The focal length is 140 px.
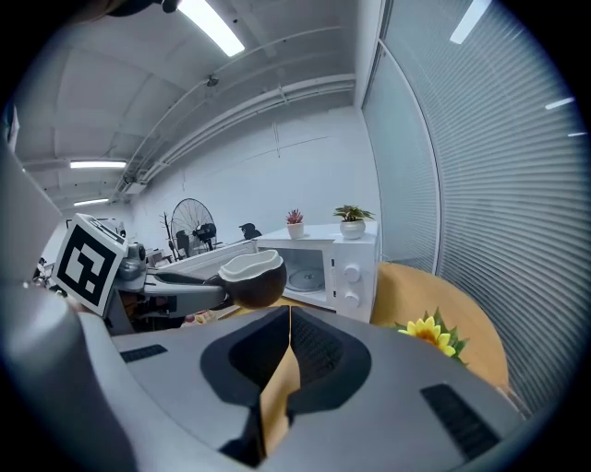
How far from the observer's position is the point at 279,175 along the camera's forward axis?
7.030 ft

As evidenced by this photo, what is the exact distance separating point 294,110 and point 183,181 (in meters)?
2.954

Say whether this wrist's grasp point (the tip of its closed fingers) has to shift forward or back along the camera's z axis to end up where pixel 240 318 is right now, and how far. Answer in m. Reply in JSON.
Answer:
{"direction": "back", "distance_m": 0.024}

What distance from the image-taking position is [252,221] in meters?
2.404

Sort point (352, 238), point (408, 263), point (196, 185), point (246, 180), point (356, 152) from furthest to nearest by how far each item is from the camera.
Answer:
point (196, 185) > point (246, 180) > point (356, 152) > point (408, 263) > point (352, 238)

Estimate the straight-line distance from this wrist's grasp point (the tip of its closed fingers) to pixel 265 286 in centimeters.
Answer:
7.0

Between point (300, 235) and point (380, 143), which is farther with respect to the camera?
point (380, 143)

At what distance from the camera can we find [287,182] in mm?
2121

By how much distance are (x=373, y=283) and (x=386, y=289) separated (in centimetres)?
27.6

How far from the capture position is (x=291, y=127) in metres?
1.954

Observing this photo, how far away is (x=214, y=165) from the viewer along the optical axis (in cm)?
243.9

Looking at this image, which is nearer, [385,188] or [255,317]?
[255,317]

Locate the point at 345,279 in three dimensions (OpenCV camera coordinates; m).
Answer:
(0.132, 0.106, 0.323)

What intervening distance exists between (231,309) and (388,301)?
57.4cm

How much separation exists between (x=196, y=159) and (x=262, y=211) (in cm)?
215.7

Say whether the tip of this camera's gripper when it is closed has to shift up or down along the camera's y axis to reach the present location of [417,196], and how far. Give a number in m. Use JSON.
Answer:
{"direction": "up", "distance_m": 0.366}

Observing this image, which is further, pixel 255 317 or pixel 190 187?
pixel 190 187

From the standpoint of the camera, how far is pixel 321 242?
14.78 inches

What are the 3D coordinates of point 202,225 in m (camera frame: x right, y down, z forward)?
(-0.983, -0.128, 1.369)

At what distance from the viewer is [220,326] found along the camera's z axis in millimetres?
68

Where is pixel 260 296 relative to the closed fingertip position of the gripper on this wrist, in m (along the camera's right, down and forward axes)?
(-0.034, 0.024, 0.064)

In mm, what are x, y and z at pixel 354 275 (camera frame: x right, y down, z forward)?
(139, 86, 293)

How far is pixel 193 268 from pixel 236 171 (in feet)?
8.059

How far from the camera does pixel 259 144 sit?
2.137 meters

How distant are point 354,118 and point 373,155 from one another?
0.722 meters

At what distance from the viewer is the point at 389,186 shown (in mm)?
1344

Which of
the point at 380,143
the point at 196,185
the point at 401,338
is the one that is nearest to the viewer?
the point at 401,338
